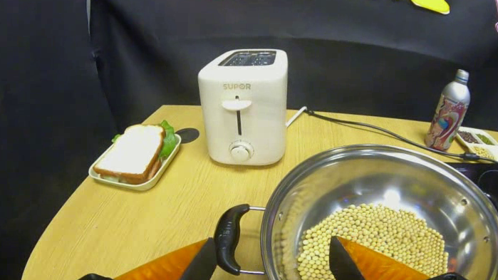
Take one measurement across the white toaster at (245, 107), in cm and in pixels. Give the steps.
Actual span ≈ 10.8 cm
Opposite edges: (201, 107), (286, 107)
Span in the image = 286 - 201 = 85 px
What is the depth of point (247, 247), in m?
0.220
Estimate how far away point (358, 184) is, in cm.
26.8
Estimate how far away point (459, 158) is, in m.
0.355
